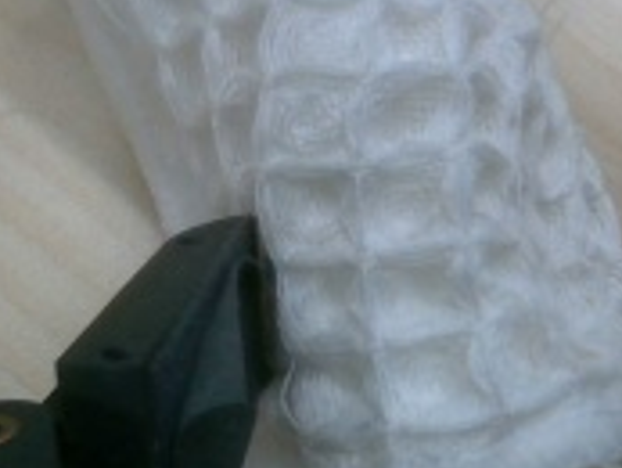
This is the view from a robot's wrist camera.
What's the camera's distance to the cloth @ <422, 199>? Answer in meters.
0.09 meters
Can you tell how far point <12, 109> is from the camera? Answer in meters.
0.15 meters
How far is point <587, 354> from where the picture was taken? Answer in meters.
0.08 meters
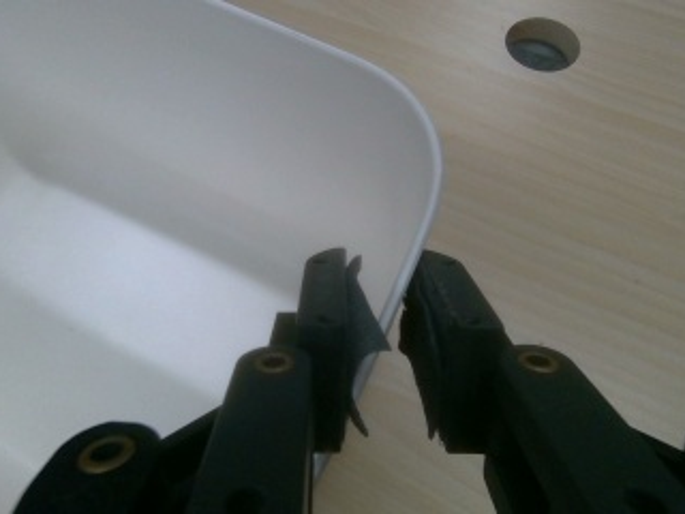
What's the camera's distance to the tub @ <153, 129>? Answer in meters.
0.22 meters
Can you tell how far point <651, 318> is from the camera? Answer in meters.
0.24 meters
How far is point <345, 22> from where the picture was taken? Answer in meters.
0.33 meters
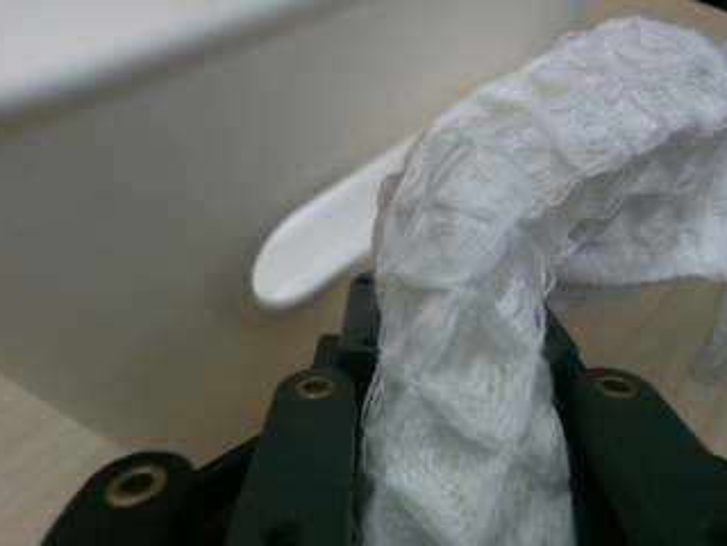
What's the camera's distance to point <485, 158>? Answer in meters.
0.08 meters
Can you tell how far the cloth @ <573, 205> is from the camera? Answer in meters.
0.08 meters
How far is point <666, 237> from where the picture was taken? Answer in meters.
0.09 meters
